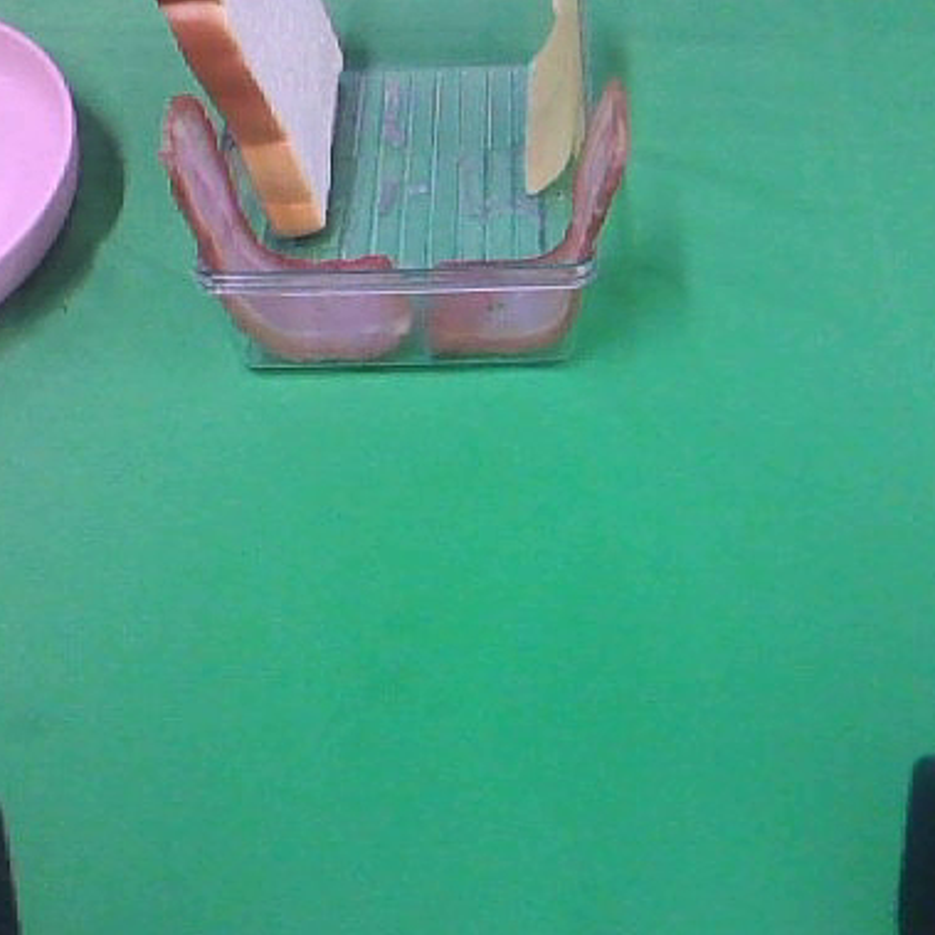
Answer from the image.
1. The gripper needs to line up with the bread located at (260, 53); what side-to-side move does that take, in inches? Digits only. Positive means right.
-2.1
2. Vertical misalignment, gripper frame, to the bread located at (260, 53): how much and which way, in inches? Digits only. Count up as positive.
+3.0
3. Robot self-check: advance 6 in in gripper direction; still short of the bread located at (260, 53)? (yes/no)
yes
